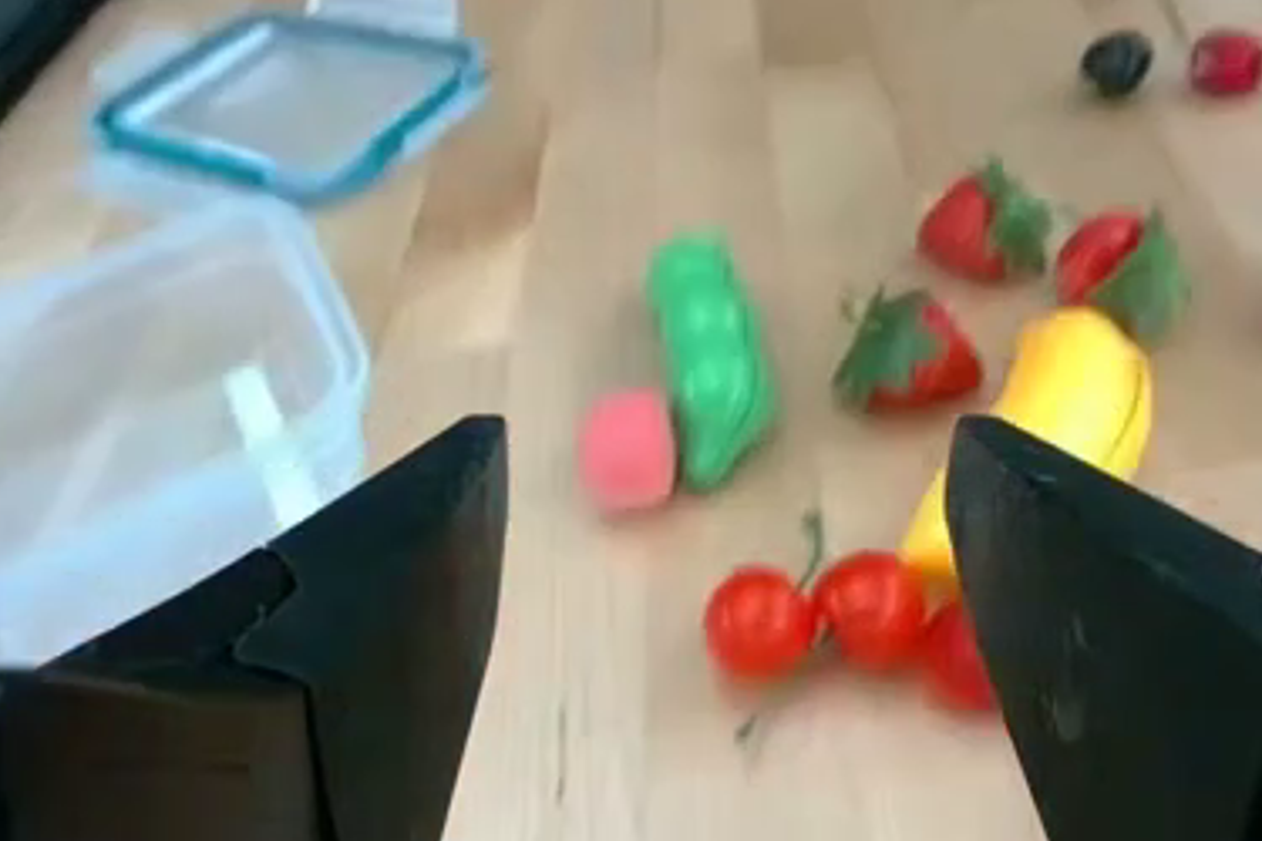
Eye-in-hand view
Compare the depth of the yellow banana at column 1071, row 401 and the strawberry at column 987, row 220. Which is farther?
the strawberry
More than 1 centimeter wide: is that true of the green pea pod at column 718, row 371? (yes/no)
yes
The strawberry at column 987, row 220: how wide (centimetres)?
3.8 centimeters
What is the distance between the camera and the green pea pod at column 718, row 371 (centimetres)?
30.0 centimeters
